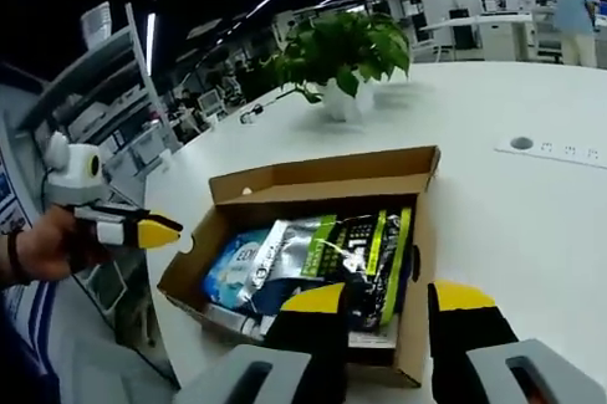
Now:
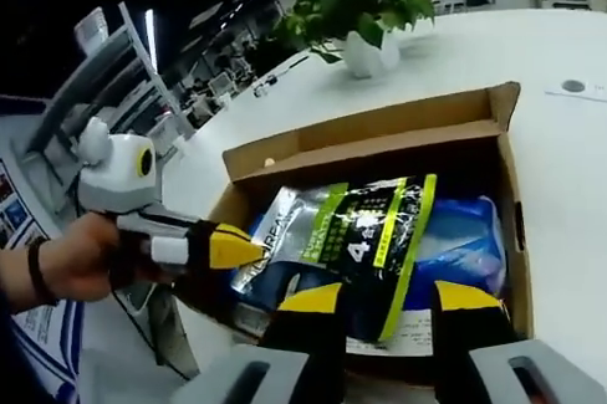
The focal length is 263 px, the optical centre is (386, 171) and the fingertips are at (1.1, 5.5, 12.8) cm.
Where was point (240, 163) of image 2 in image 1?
[223, 189]
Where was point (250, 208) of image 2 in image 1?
[229, 231]
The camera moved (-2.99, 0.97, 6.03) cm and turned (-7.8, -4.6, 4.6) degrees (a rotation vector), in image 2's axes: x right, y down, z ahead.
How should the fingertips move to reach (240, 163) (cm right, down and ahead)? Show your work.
Same point in image 1: (223, 189)
Lens distortion: too large to triangulate
Estimated depth ≈ 29.2 cm
Right of the camera ≈ -18.2 cm
Down from the camera ≈ -0.9 cm
Offset = (right, down, depth) - fingertips = (-18.2, -0.9, 29.2) - (1.1, 5.5, 12.8) = (-19.3, -6.4, 16.4) cm
Is that point where the fingertips would close? no
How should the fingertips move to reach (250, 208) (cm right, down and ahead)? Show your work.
Same point in image 1: (229, 231)
Lens distortion: too large to triangulate
Estimated depth ≈ 28.7 cm
Right of the camera ≈ -16.5 cm
Down from the camera ≈ 4.5 cm
Offset = (right, down, depth) - fingertips = (-16.5, 4.5, 28.7) - (1.1, 5.5, 12.8) = (-17.6, -1.0, 15.9) cm
Is that point where the fingertips would close? no
